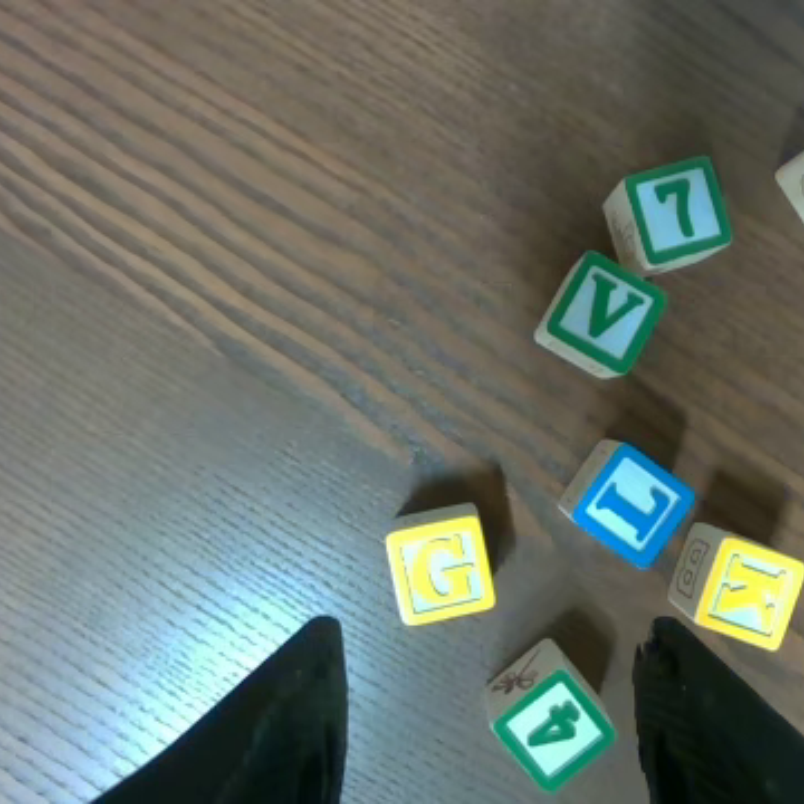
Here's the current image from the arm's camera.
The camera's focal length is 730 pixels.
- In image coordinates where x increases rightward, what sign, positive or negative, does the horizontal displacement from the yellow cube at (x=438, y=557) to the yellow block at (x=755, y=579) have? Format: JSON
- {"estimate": "positive"}
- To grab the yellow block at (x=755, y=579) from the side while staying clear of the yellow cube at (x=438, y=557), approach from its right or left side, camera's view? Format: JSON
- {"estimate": "right"}
